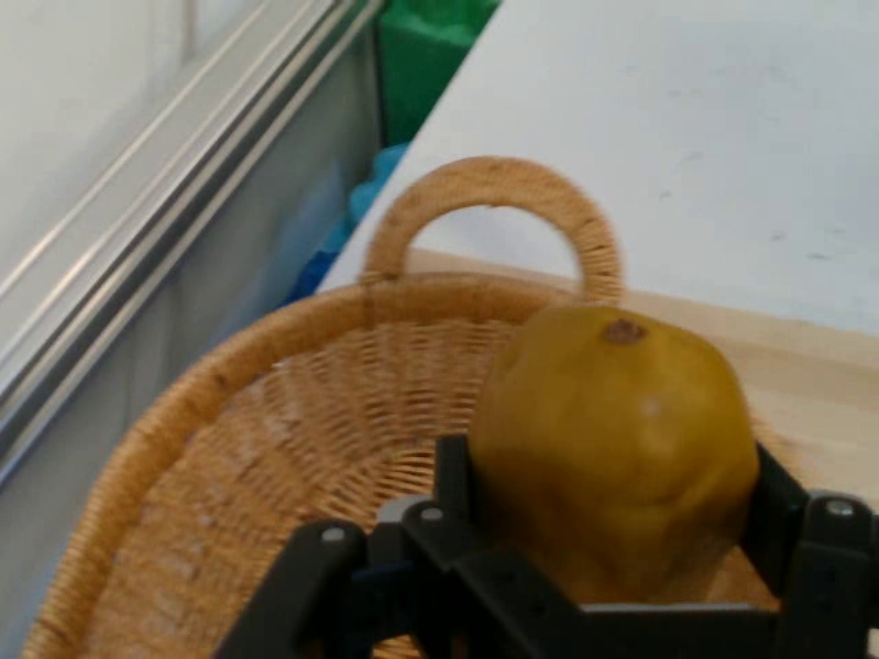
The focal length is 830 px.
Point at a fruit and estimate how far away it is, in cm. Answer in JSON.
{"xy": [614, 445], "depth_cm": 14.2}
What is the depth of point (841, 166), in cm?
51.6
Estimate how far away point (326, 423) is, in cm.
36.5
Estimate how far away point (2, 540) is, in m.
0.57
